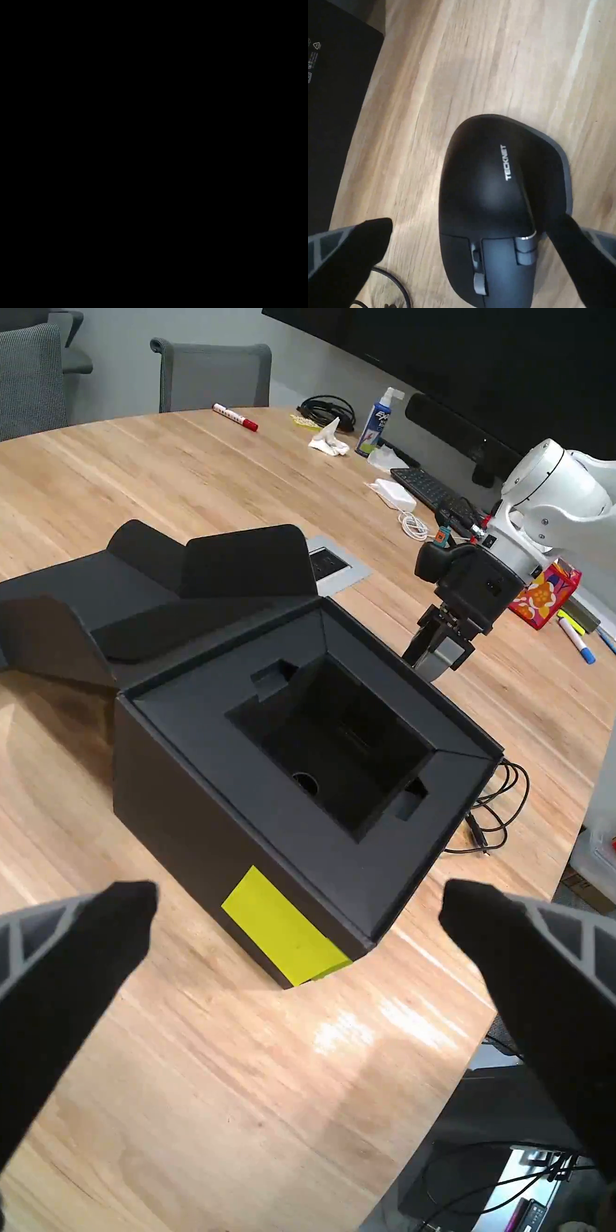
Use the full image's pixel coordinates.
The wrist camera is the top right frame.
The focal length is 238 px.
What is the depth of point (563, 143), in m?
0.14
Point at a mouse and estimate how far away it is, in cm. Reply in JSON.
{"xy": [491, 216], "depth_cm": 11.5}
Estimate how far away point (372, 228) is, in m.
0.10
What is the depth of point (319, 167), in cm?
18.0
